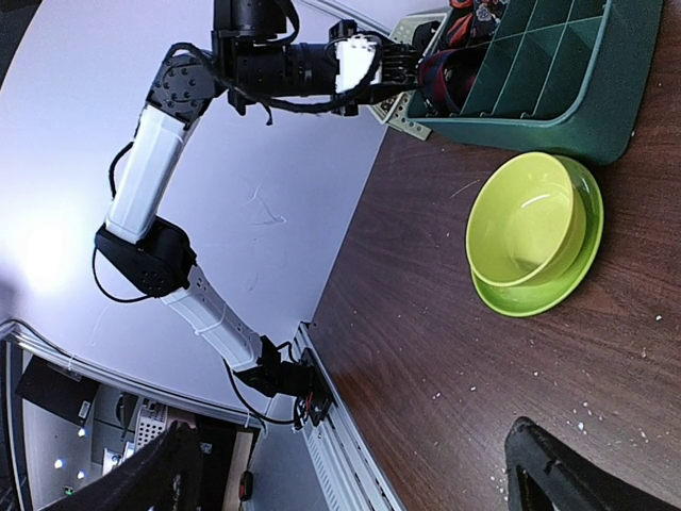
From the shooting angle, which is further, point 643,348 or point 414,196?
point 414,196

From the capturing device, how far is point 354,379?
521 millimetres

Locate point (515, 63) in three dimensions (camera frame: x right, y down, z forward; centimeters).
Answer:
(16.3, -18.3, 28.9)

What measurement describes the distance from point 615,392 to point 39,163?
39.85 inches

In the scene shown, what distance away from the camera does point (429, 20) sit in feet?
1.78

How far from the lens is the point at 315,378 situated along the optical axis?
63.0cm

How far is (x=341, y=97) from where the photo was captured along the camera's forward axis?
1.099 feet

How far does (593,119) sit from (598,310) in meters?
0.14

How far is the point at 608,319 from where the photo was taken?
20.8 centimetres

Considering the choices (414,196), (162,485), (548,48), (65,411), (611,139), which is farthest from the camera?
(65,411)

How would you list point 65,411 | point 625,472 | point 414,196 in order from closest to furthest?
1. point 625,472
2. point 414,196
3. point 65,411

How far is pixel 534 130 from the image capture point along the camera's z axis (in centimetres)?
23.8

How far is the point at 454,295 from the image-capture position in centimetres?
38.4

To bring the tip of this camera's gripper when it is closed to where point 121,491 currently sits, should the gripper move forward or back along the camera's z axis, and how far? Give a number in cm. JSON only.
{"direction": "back", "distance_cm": 3.8}

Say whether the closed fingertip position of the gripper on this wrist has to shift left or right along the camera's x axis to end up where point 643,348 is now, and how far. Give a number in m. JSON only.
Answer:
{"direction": "right", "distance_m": 0.193}

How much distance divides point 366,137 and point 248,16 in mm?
552

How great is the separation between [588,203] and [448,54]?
0.24 meters

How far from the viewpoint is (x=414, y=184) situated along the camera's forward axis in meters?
0.56

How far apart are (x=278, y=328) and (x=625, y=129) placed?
78.4 cm

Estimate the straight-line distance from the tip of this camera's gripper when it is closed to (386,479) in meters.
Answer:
0.35

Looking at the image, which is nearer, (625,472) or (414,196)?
(625,472)

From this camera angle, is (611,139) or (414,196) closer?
(611,139)

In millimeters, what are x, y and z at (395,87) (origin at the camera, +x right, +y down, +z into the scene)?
(51, -170, 344)

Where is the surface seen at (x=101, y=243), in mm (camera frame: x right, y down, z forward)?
(-309, -13, 386)

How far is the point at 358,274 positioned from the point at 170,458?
580 millimetres

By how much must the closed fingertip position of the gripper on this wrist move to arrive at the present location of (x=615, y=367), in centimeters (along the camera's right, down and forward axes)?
(18.1, 2.3, 9.7)

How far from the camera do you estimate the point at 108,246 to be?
389 mm
